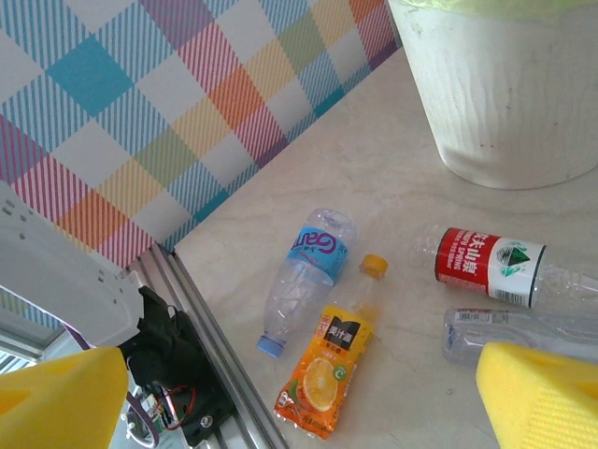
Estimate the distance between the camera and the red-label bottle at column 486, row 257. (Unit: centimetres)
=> 35.7
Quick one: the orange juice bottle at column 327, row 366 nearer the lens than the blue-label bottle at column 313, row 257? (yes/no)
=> yes
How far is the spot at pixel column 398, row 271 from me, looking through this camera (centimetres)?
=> 46.1
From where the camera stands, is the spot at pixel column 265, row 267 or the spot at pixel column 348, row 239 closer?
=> spot at pixel column 348, row 239
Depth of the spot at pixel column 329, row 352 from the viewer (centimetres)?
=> 37.7
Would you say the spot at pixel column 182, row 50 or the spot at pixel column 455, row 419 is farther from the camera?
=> spot at pixel column 182, row 50
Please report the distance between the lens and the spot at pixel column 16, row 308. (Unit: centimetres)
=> 63.6
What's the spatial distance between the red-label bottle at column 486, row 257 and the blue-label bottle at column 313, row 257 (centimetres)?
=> 18.8
